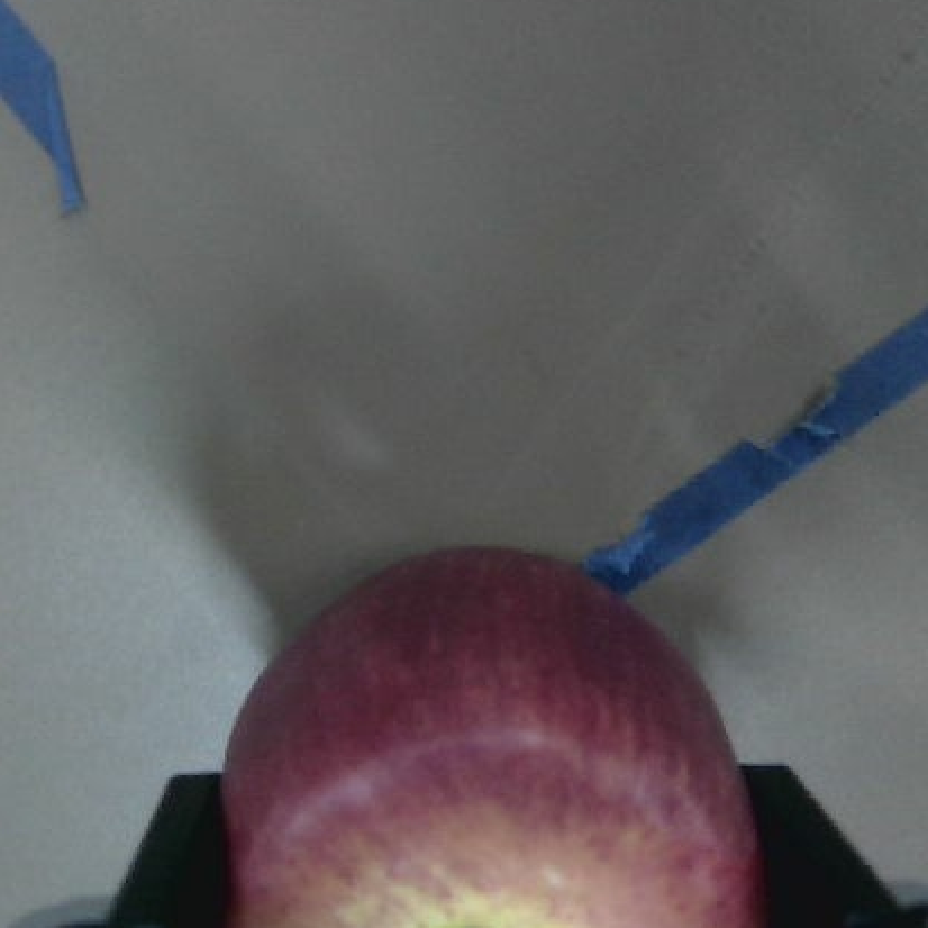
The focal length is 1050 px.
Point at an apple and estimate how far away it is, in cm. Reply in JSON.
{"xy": [479, 769], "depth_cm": 12.2}
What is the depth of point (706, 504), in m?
0.170
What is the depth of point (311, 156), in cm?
16.0
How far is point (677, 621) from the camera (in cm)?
17.5
